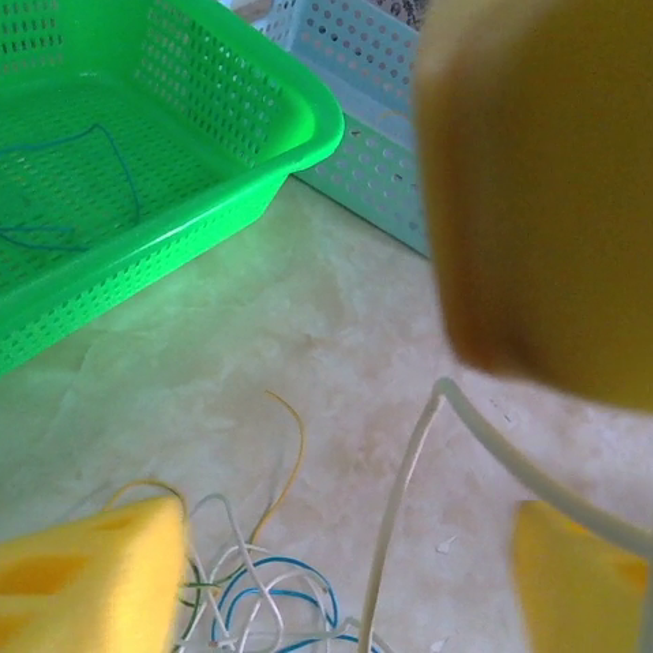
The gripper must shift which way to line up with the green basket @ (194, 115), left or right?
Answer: It's left for the green basket @ (194, 115).
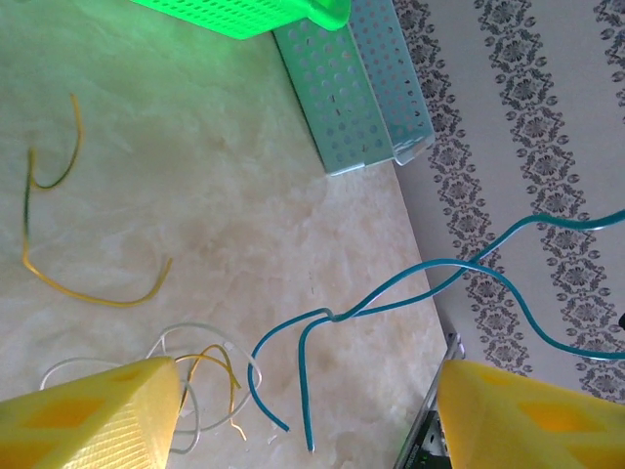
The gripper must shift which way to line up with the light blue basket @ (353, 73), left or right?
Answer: It's right for the light blue basket @ (353, 73).
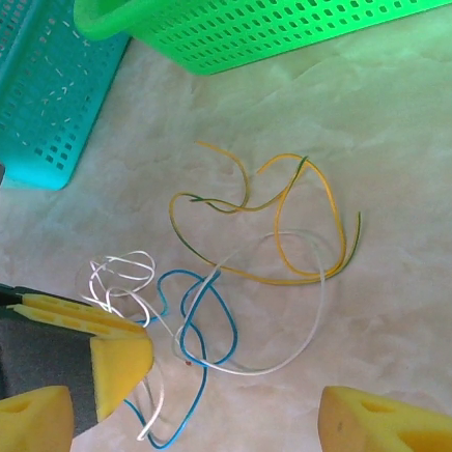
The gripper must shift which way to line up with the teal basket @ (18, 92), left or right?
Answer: It's left for the teal basket @ (18, 92).
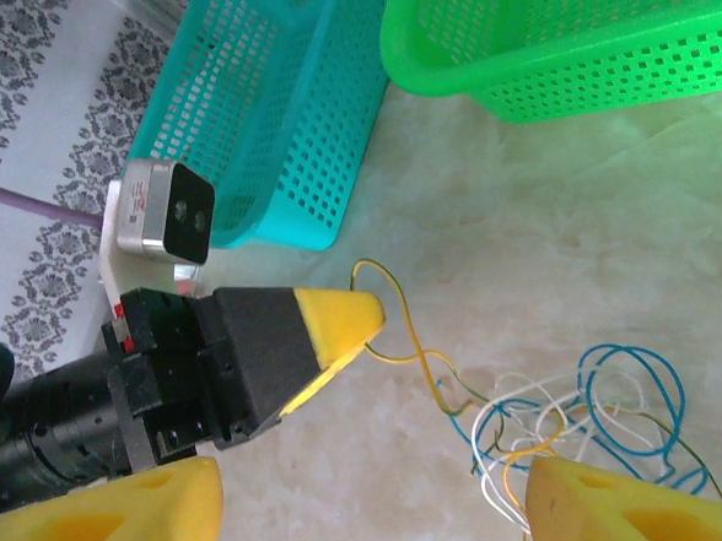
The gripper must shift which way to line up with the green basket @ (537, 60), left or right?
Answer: It's right for the green basket @ (537, 60).
